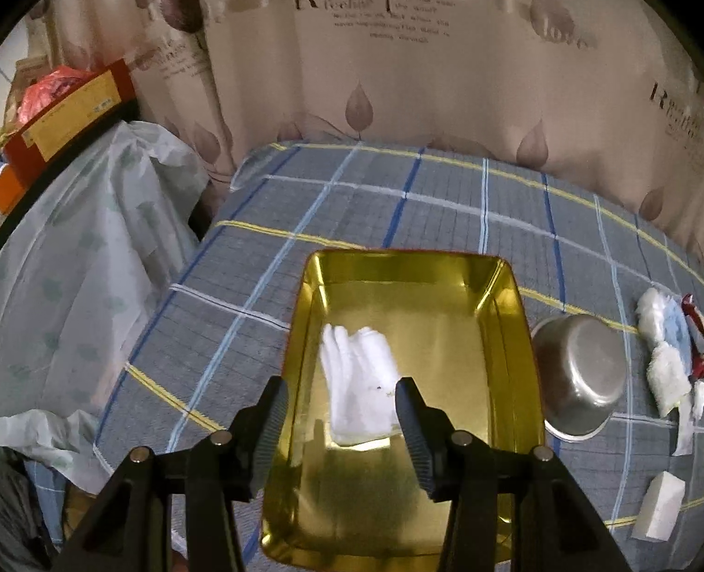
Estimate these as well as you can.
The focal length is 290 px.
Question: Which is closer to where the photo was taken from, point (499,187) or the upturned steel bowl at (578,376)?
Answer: upturned steel bowl at (578,376)

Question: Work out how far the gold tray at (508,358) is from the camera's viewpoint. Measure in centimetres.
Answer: 20

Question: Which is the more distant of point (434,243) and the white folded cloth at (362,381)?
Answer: point (434,243)

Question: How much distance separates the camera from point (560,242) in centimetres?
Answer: 30

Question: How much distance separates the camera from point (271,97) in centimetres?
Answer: 41

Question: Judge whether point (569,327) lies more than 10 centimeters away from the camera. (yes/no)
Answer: yes

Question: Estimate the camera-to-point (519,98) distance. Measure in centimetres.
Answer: 30

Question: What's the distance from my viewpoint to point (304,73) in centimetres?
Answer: 38

